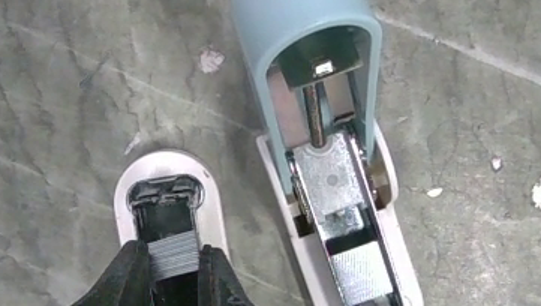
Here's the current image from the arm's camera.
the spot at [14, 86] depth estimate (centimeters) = 16.7
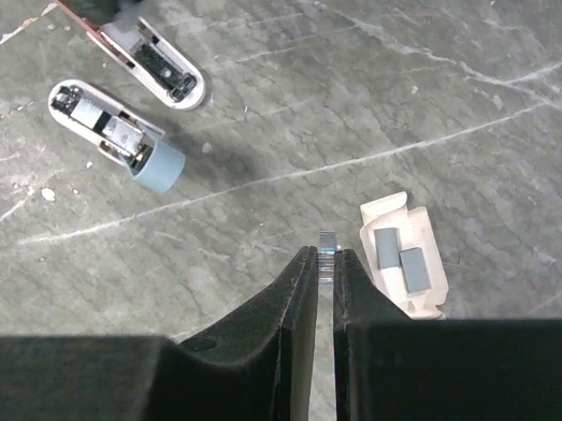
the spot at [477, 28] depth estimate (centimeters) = 27.7
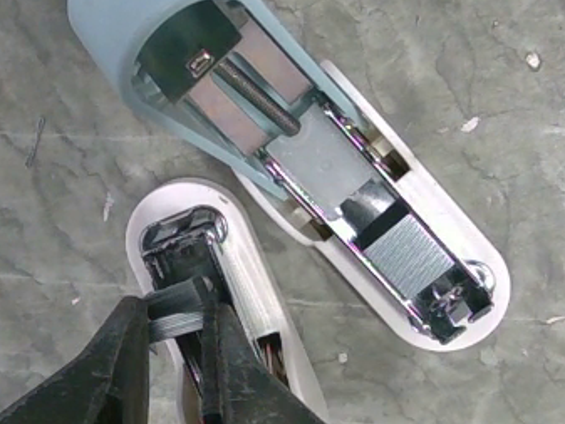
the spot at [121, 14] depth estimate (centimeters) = 8.7
